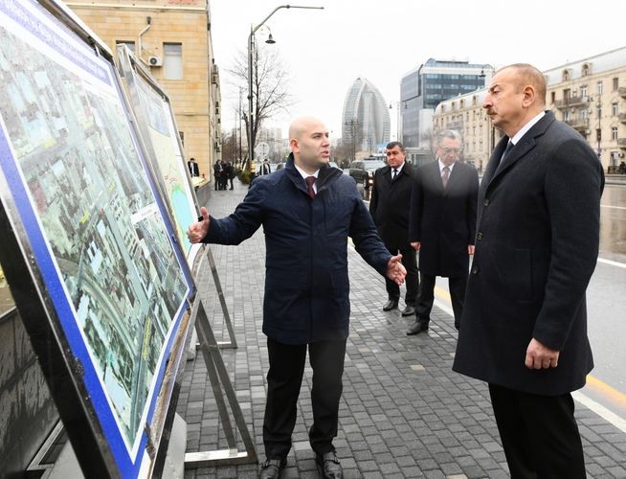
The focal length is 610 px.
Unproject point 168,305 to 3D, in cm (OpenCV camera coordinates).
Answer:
(-52, 24, 220)

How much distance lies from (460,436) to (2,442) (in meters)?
2.60

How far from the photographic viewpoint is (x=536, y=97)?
8.54ft

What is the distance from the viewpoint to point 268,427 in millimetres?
3432

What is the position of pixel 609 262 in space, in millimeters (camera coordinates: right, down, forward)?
(5120, 405, 10570)

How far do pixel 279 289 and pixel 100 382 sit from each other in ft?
6.68

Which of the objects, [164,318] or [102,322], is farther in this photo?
[164,318]

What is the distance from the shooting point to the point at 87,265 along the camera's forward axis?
4.44ft

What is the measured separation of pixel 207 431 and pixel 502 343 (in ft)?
7.05

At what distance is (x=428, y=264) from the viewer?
6.14m

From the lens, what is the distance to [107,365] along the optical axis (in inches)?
52.9

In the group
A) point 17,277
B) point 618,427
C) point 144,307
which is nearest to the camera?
point 17,277

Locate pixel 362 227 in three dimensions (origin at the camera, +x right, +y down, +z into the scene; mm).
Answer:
(290, -70, 3598)

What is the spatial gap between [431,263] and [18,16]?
518cm

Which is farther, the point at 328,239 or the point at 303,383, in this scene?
the point at 303,383

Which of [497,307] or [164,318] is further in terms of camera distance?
[497,307]

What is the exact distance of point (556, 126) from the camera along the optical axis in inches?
100.0

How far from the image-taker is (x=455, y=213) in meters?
6.03

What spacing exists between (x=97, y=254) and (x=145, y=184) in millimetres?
921

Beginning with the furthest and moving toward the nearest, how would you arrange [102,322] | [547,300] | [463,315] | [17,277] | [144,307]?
1. [463,315]
2. [547,300]
3. [144,307]
4. [102,322]
5. [17,277]

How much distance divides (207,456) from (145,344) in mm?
2073

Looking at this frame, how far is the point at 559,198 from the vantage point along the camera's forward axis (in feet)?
7.86

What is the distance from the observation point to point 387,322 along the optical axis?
6.72 m
